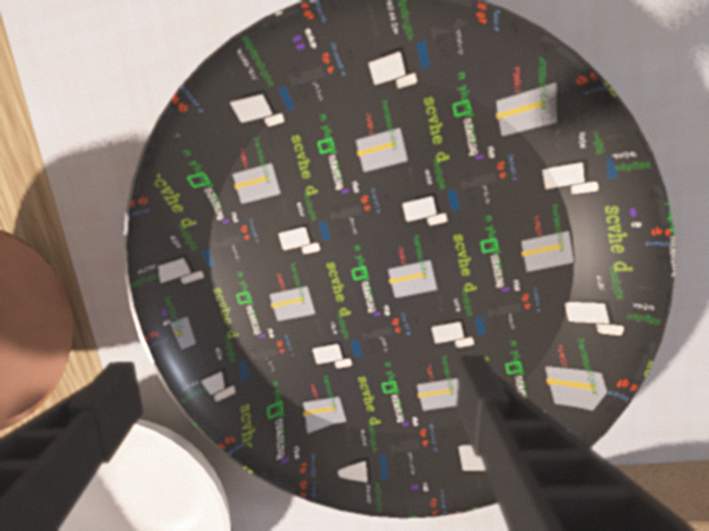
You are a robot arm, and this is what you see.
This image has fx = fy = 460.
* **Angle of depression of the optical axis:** 73°
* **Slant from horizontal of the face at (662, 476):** 90°
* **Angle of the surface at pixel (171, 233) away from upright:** 47°
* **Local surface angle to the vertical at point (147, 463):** 90°
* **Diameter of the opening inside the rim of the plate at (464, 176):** 20 centimeters
